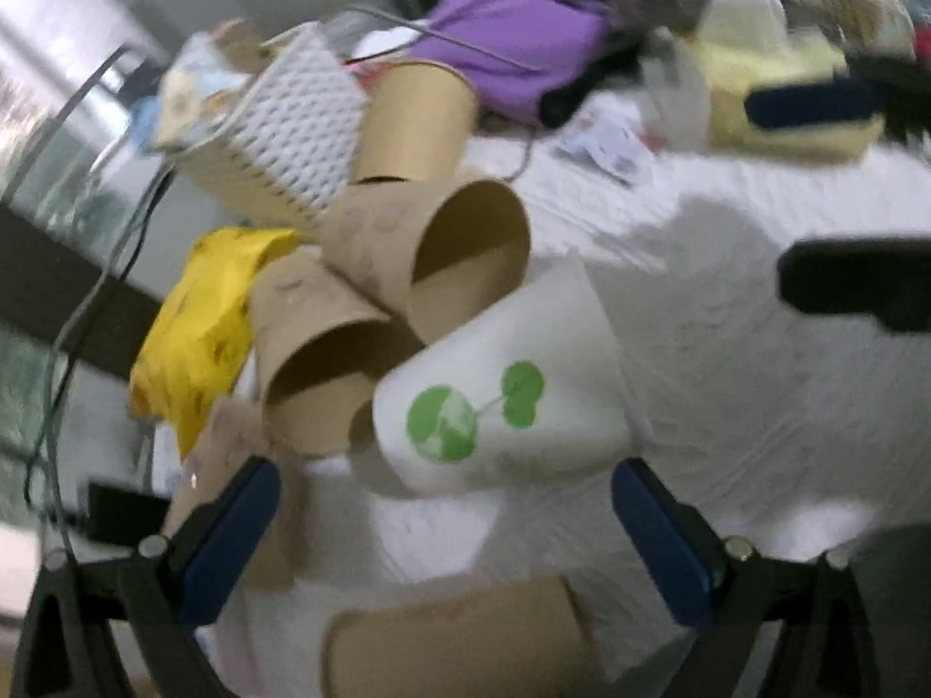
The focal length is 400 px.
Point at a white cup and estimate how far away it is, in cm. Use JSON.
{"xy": [520, 397], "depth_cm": 10.8}
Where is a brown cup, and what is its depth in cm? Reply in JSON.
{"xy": [421, 111], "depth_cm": 18.6}
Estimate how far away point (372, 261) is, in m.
0.151
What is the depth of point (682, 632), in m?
0.107
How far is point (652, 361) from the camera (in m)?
0.152
